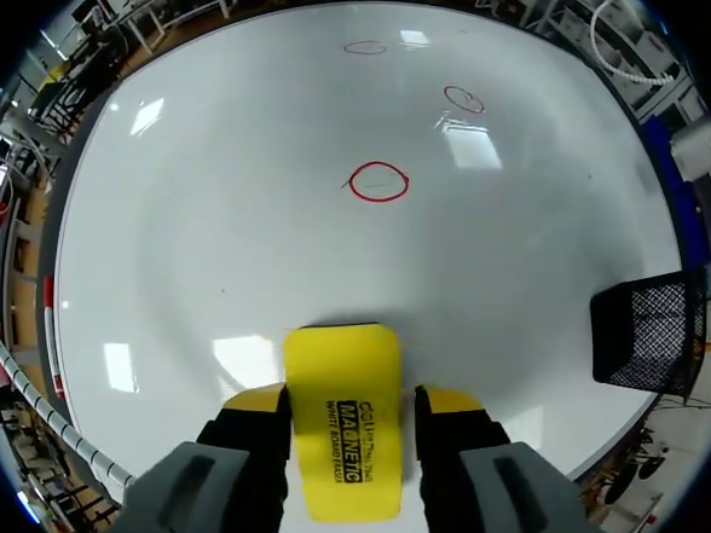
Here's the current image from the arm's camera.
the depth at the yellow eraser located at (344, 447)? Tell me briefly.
The range from the camera to the yellow eraser located at (344, 447) is 85 mm.
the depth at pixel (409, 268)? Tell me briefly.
The range from the camera to pixel (409, 268) is 135 mm.
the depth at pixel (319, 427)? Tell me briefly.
The range from the camera to pixel (319, 427) is 87 mm.
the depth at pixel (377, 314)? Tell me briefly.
The range from the camera to pixel (377, 314) is 130 mm.
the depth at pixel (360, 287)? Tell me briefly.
The range from the camera to pixel (360, 287) is 133 mm.
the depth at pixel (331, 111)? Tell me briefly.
The range from the camera to pixel (331, 111) is 155 mm.
